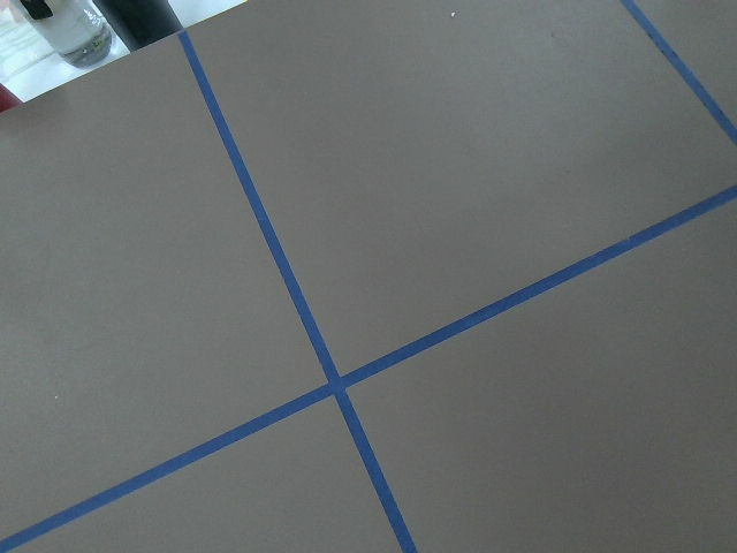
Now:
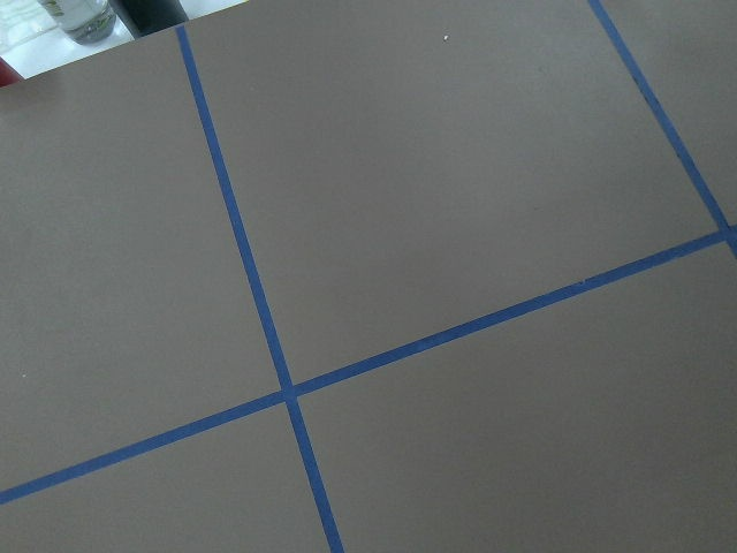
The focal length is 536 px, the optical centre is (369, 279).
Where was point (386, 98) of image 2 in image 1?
[400, 79]
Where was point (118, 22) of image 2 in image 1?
[114, 41]
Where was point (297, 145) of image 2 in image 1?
[315, 135]
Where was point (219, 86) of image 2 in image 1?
[229, 86]
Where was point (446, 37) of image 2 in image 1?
[453, 14]
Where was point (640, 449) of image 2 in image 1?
[711, 403]
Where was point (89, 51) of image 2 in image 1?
[87, 69]
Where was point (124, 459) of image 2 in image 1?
[171, 472]
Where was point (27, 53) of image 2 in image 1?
[24, 80]
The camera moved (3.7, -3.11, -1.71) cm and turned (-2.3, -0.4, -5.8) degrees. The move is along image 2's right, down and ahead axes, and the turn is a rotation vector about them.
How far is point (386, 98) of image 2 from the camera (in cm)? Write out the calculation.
Same point in image 1: (400, 79)
Lens distortion: small
Corrected for the turn = (400, 79) rotated by (2.3, 0.4, 5.8) degrees = (426, 58)
Disparity in x = 426 - 386 = 40 px
Pixels from centre = 426 - 369 = 57 px
Depth = (focal length × move right - pixels from centre × move ahead) / disparity = (536 × 3.7 - 57 × (-1.71)) / 40 = (1983.2 - (-97.47)) / 40 = 2080.67 / 40 = 52.0 cm
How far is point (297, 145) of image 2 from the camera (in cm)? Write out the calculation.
Same point in image 1: (315, 135)
Lens distortion: small
Corrected for the turn = (315, 135) rotated by (2.3, 0.4, 5.8) degrees = (334, 107)
Disparity in y = 107 - 145 = -38 px
Pixels from centre = 107 - 279 = -172 px
Depth = (focal length × move down - pixels from centre × move ahead) / disparity = (536 × (-3.11) - (-172) × (-1.71)) / (-38) = (-1666.96 - 294.12) / (-38) = -1961.08 / (-38) = 51.6 cm
